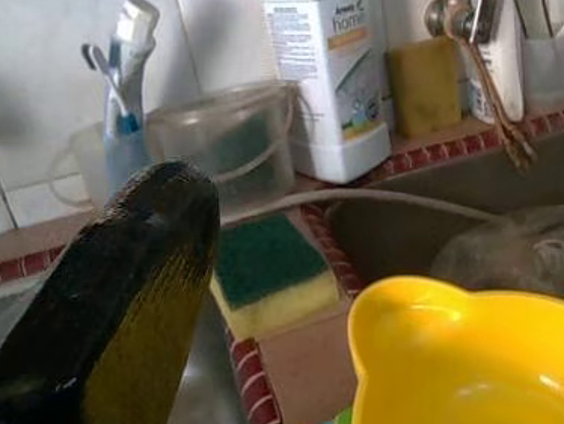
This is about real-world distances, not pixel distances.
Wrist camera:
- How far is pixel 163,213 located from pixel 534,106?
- 58 cm
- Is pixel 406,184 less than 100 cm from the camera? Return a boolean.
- True
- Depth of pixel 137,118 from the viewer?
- 52 cm
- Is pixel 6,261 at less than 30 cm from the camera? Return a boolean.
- False
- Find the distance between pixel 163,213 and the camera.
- 9 cm
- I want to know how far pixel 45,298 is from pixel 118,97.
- 44 cm
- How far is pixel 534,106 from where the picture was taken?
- 59 cm
